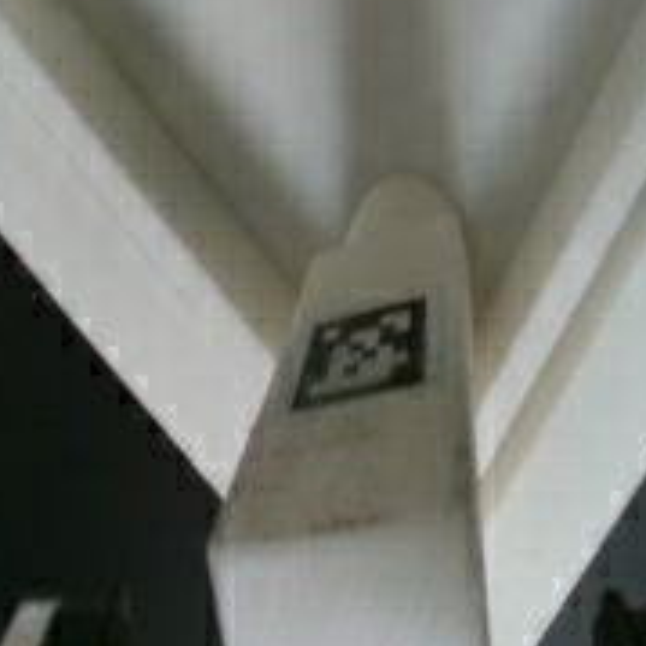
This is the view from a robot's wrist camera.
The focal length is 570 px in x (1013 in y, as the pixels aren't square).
**What's the distance from my viewpoint to the leg at (359,449)?**
0.074 m

**What's the distance from my viewpoint to the point at (261,366)?**
0.133 m

**What's the distance from my viewpoint to the point at (81,341)?**
0.175 m

**What's the distance from my viewpoint to the point at (73,337)?**
0.176 m

**What's the distance from my viewpoint to the point at (211,597)?**
0.187 m

**What's the distance from my viewpoint to the point at (427,9)?**
0.136 m

**How far are the point at (73,337) and the leg at (359,449) from each other?**
0.131 m

